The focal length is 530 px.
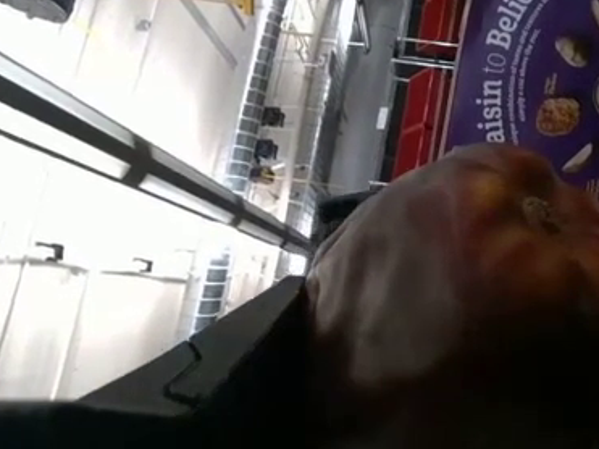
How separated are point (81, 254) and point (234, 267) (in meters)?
1.240

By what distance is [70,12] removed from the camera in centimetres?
227.6

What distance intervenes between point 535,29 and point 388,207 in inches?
14.27

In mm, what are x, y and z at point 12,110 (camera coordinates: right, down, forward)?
(-742, -300, 1484)

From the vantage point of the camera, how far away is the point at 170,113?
11.831ft

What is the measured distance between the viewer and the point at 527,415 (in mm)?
71

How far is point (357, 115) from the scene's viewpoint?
487.8 centimetres

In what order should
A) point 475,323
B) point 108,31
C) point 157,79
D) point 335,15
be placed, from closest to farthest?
point 475,323, point 108,31, point 157,79, point 335,15

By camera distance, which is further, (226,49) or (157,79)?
(226,49)

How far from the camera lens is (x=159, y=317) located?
409.1 cm

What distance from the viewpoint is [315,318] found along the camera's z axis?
0.292 ft

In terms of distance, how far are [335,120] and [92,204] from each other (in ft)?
7.962

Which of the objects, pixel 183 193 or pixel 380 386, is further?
pixel 183 193

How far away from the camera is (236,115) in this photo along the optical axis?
13.333 feet

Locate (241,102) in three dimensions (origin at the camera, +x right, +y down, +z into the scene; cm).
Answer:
(-42.8, -93.1, 406.6)

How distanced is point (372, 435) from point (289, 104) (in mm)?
4789

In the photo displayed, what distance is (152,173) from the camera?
2.240 m

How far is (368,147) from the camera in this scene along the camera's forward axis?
4754 millimetres

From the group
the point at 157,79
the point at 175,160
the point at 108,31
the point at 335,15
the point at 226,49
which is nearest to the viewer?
the point at 175,160

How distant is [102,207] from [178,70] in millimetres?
1023

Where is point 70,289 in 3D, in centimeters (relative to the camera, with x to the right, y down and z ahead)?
(-130.1, 37.3, 326.7)

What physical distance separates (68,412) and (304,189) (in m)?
4.762

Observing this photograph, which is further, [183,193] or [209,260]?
[209,260]
